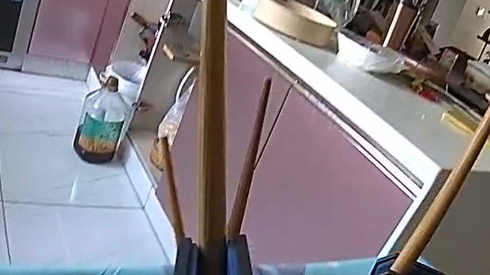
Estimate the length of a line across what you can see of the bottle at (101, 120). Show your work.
Physical size ≈ 34.4 cm
Endpoints: (88, 162), (116, 78)
Apparent size = √((116 - 88)² + (162 - 78)²) = 89 px
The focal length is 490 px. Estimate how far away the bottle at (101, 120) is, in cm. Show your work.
Depth = focal length · physical size / apparent size = 490 · 34.4 / 89 = 189.4 cm
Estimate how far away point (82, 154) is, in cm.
185.9
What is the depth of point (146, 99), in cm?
191.2
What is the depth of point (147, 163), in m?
1.782
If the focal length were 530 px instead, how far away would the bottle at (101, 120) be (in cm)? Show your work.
Depth = focal length · physical size / apparent size = 530 · 34.4 / 89 = 204.9 cm
